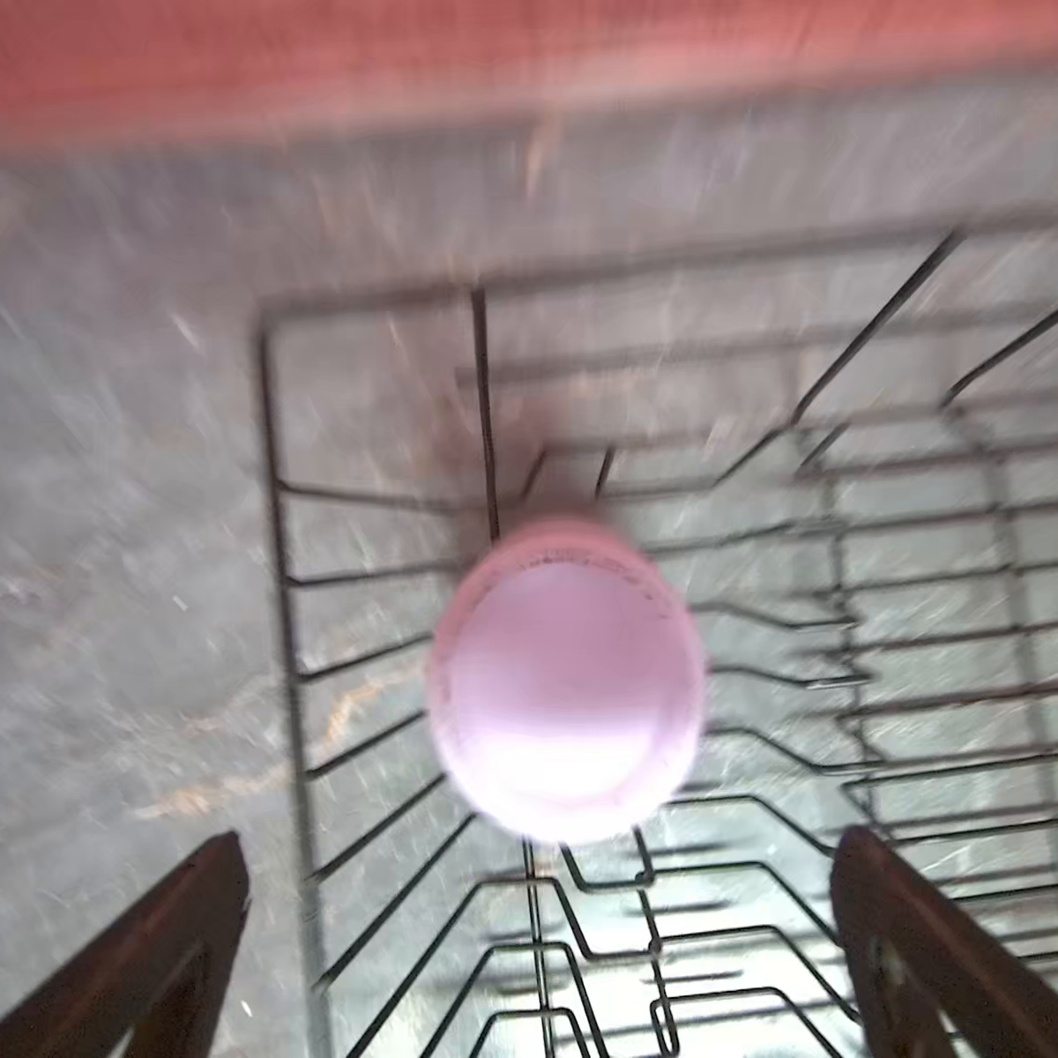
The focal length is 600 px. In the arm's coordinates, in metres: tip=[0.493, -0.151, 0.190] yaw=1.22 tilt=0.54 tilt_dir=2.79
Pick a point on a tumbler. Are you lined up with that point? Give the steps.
Tumbler: at (564, 695)
Spot straight below the gripper: (538, 788)
Offset right in the picture: about 0.006 m
Offset up in the picture: about 0.018 m
Picture right, in the arm's axes = (cos(yaw), sin(yaw)) = (cos(1.22), sin(1.22)) = (0.344, 0.939)
Picture up, in the arm's axes = (-sin(yaw), cos(yaw)) = (-0.939, 0.344)
Move = offset right * picture right + offset up * picture up = 0.006 * (0.344, 0.939) + 0.018 * (-0.939, 0.344) = (-0.015, 0.012) m
Goal = tip + move = (0.493, -0.151) + (-0.015, 0.012) = (0.478, -0.139) m
Length of the move = sqrt((-0.015)^2 + 0.012^2) = 0.019 m
Lined up (within 0.02 m)? 0.019 < 0.02, so yes
